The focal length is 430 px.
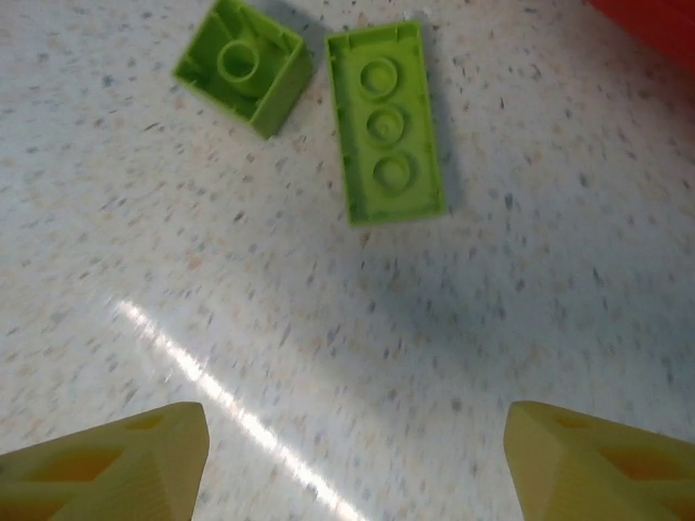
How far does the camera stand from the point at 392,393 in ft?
0.503

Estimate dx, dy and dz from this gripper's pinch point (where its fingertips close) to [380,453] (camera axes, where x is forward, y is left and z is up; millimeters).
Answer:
(61, -10, -34)

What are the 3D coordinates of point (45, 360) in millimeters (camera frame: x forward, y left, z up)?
(164, 119, -38)

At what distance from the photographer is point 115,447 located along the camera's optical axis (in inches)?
2.74

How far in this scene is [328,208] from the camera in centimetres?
15.4

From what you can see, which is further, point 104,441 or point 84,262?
point 84,262

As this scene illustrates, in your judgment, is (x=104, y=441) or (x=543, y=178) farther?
(x=543, y=178)

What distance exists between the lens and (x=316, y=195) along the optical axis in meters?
0.154

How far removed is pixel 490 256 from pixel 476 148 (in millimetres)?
38

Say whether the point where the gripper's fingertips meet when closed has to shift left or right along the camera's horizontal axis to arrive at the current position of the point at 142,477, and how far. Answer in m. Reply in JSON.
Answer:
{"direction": "left", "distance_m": 0.034}

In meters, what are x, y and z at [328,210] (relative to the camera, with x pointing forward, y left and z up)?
(0.154, 0.007, 0.020)

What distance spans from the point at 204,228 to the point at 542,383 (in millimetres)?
134

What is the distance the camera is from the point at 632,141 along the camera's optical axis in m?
0.145

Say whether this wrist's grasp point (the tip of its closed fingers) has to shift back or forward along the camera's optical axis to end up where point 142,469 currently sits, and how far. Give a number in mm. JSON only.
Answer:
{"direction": "back", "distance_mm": 27}

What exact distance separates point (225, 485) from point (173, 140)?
0.431ft

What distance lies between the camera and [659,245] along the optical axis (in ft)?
0.474

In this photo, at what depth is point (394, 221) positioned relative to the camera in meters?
0.140

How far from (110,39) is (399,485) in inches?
7.81

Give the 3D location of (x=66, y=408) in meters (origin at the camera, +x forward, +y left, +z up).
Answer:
(0.164, 0.110, -0.056)

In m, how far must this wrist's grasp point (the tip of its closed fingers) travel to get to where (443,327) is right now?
0.068

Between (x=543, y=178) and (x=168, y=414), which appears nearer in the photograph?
(x=168, y=414)

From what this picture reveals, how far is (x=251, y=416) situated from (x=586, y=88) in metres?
0.167

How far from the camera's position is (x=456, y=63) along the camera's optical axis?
0.488ft

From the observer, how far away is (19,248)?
0.164 meters

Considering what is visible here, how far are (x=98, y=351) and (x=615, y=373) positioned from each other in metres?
0.190
